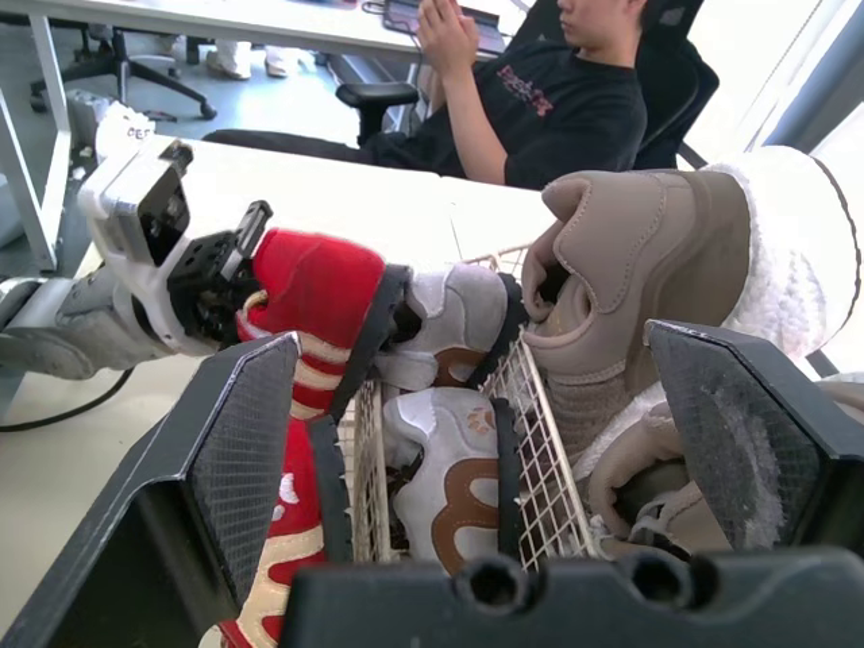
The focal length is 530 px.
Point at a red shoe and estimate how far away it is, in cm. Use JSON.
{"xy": [331, 290], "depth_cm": 24.1}
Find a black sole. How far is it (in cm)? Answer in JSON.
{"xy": [517, 316], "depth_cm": 28.1}
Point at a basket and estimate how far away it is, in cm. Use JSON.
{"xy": [556, 532], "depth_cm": 23.5}
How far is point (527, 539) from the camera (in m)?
0.255
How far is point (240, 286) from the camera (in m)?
0.265
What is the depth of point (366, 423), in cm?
30.2
